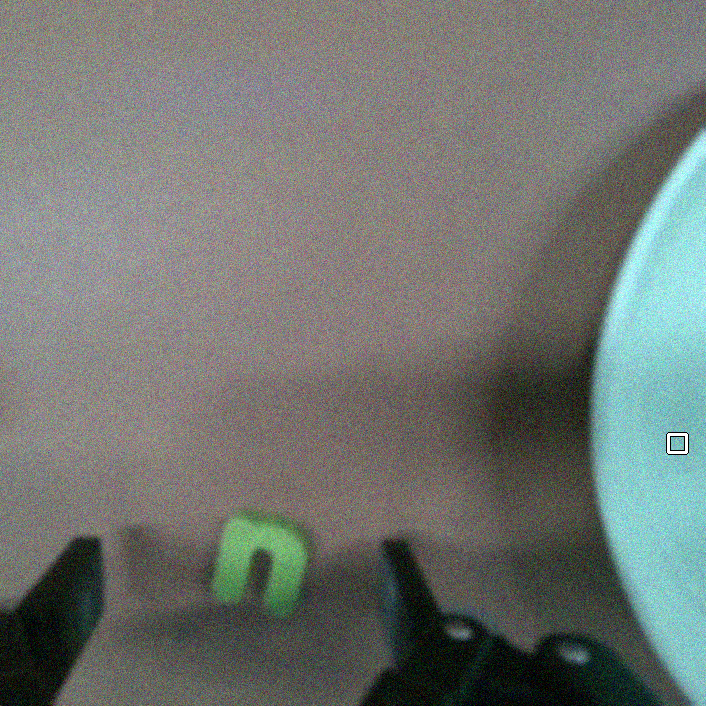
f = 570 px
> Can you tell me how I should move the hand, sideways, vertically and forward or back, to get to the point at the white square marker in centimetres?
Relative to the gripper's fingertips, the point at the white square marker is positioned 10.8 cm to the right, 4.1 cm up and 2.1 cm back.
